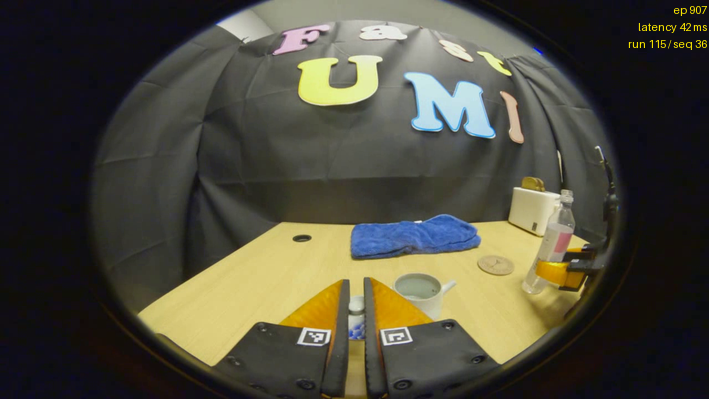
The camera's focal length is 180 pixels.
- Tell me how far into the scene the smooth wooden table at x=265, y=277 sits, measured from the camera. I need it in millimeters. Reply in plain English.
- The camera sees the smooth wooden table at x=265, y=277 at a depth of 292 mm.
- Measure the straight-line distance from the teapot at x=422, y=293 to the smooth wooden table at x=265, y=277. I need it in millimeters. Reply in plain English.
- Taking depth into account, the teapot at x=422, y=293 and the smooth wooden table at x=265, y=277 are 284 mm apart.
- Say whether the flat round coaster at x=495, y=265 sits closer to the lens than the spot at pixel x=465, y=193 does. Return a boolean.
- True
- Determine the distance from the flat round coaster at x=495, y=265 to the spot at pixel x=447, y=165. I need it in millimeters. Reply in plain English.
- The distance from the flat round coaster at x=495, y=265 to the spot at pixel x=447, y=165 is 444 mm.
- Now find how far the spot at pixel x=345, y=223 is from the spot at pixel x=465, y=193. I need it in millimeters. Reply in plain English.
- distance from the spot at pixel x=465, y=193 to the spot at pixel x=345, y=223 is roughly 496 mm
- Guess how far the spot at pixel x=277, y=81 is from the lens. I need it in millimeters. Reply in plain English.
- From the lens, the spot at pixel x=277, y=81 is about 512 mm away.
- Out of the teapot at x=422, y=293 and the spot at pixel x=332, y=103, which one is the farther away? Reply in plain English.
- From the camera's viewpoint, the farther of the teapot at x=422, y=293 and the spot at pixel x=332, y=103 is the spot at pixel x=332, y=103.
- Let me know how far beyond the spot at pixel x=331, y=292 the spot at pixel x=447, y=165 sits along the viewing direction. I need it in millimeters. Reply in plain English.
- The spot at pixel x=447, y=165 sits deeper in the scene than the spot at pixel x=331, y=292, by 480 mm.
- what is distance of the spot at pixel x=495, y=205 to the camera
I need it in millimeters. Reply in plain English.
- The spot at pixel x=495, y=205 has a depth from the camera of 602 mm.
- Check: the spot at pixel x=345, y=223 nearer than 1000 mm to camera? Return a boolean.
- True
